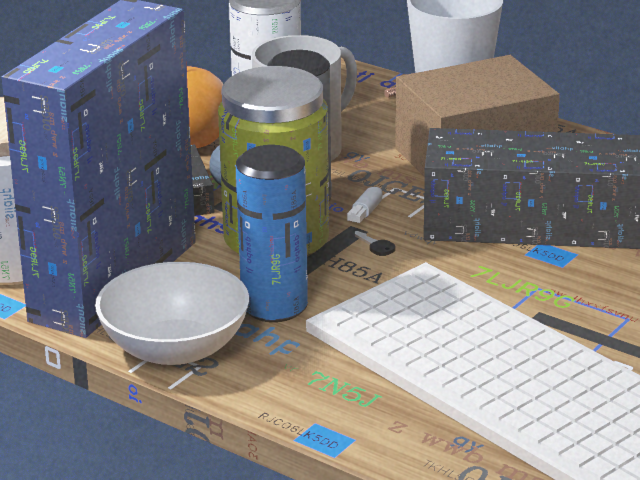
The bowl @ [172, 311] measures 0.11 m across.
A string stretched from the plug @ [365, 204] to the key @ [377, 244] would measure 0.05 m.
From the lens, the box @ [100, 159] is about 1.44 m away.
